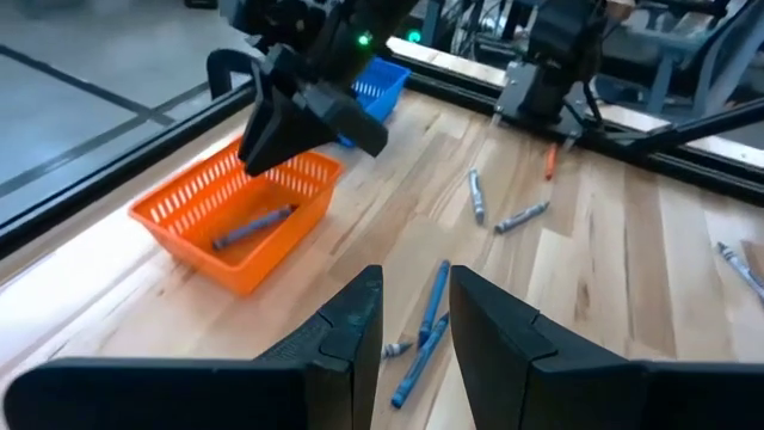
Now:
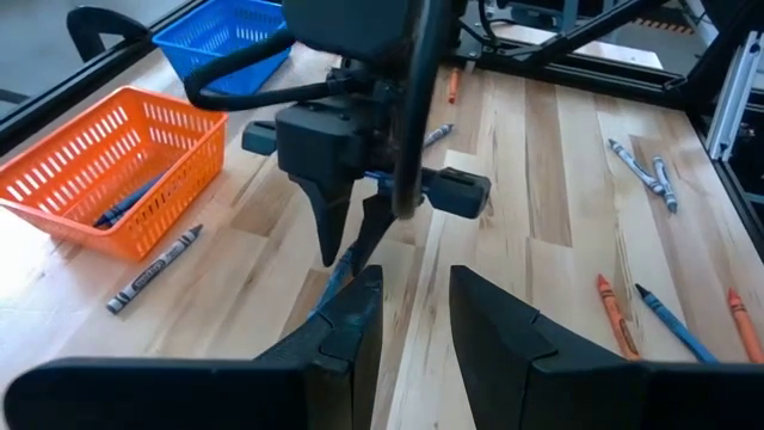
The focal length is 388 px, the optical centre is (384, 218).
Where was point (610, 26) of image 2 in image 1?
[731, 125]
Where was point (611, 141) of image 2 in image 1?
[721, 245]
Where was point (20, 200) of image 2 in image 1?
[157, 221]
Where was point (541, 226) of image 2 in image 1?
[641, 328]
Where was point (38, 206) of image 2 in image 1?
[168, 227]
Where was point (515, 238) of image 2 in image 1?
[612, 336]
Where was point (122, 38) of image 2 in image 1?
[248, 78]
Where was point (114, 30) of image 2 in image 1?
[243, 69]
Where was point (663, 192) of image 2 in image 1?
out of view
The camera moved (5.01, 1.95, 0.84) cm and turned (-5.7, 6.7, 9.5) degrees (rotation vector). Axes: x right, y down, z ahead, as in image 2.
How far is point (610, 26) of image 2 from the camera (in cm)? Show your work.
Match in image 1: (731, 125)
Lens distortion: small
With the camera's turn undone = (731, 125) rotated by (5.7, -6.7, -9.5) degrees = (646, 43)
Disparity in x = 646 − 610 = 36 px
Pixels from centre = 646 − 384 = 262 px
Depth = (focal length × move right − pixels from centre × move ahead) ÷ disparity = (388 × 5.01 − 262 × 0.84) ÷ 36 = (1943.88 − 220.08) ÷ 36 = 1723.8 ÷ 36 = 47.9 cm
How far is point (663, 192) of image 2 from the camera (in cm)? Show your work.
Match in image 1: out of view, so can't triangulate
Depth by eye ≈ 41.3 cm
